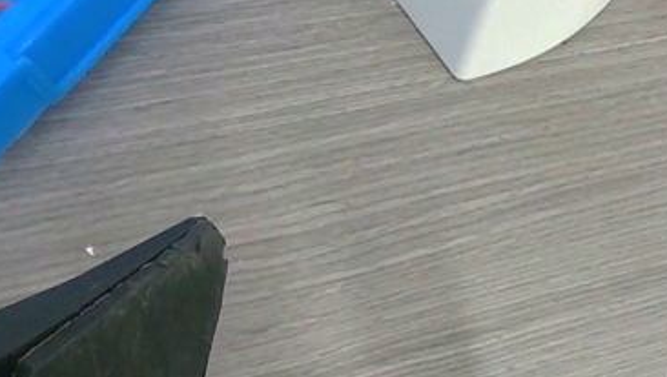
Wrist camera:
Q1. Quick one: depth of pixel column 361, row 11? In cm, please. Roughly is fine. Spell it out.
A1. Thirty-two centimetres

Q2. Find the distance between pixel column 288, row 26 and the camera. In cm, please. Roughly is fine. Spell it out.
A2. Thirty-two centimetres

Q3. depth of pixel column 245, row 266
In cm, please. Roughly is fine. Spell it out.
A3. Twenty-eight centimetres

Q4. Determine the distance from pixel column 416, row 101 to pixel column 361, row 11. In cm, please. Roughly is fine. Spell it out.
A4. Four centimetres

